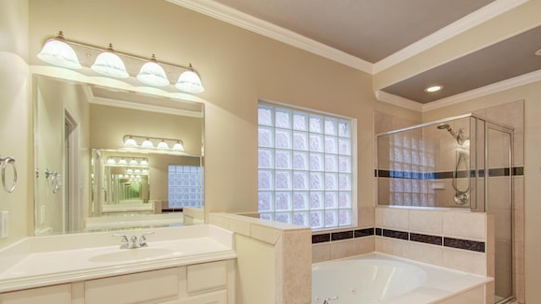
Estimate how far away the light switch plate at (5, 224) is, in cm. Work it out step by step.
Edge pixels: (5, 210), (4, 238)
Actual size: about 12.8 cm
Size in pixels = sqrt((5 - 4)^2 + (238 - 210)^2) = 28 px
Focal length: about 270 px
Depth = focal length * actual size / size in pixels = 270 * 12.8 / 28 = 123.4 cm
